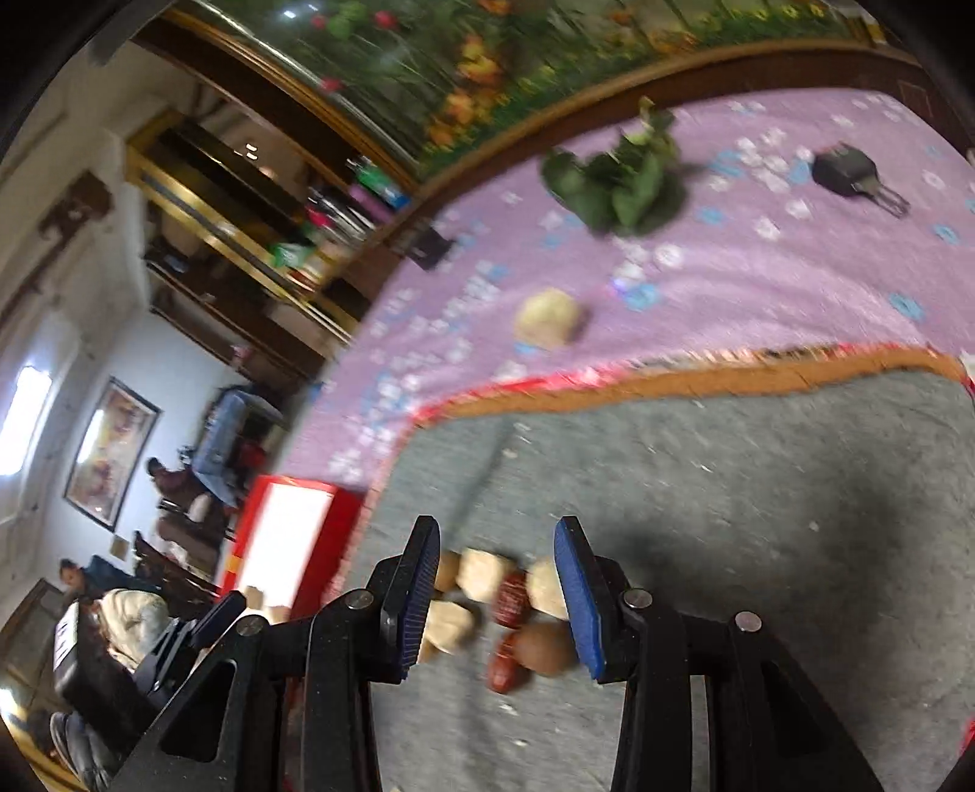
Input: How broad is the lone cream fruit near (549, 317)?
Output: about 4.3 cm
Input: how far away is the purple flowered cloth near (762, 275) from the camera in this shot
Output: about 16.4 cm
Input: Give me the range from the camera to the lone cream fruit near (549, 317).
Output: about 23.1 cm
